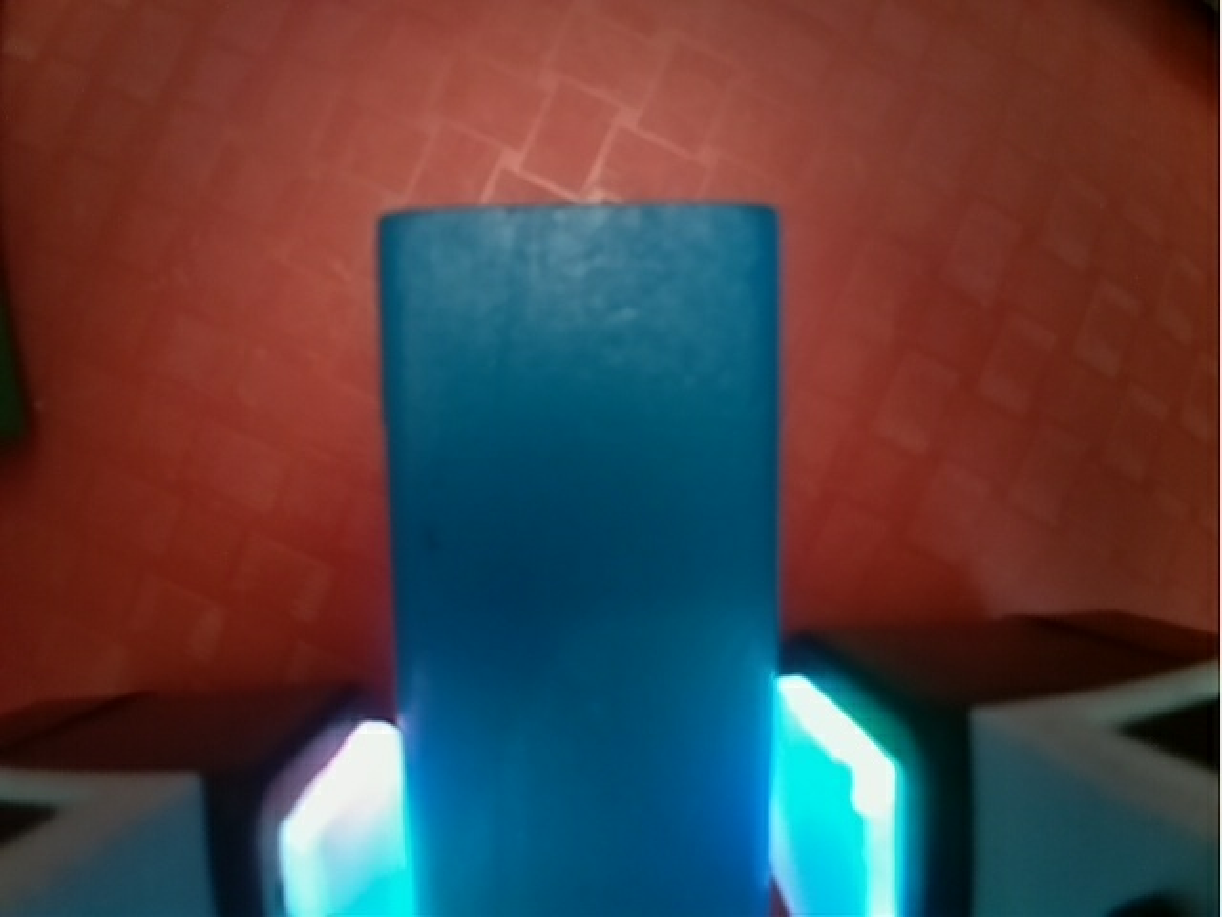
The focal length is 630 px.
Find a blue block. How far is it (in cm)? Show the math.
Position in the image: (579, 354)
Endpoints: (394, 564), (778, 559)
Apparent size = √((778 − 394)² + (564 − 559)²) = 384 px
Real size ≈ 2.7 cm
Depth = focal length × real size ÷ apparent size = 630 × 2.7 ÷ 384 = 4.4 cm
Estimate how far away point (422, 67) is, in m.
0.056
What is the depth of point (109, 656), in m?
0.060
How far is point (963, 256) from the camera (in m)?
0.060
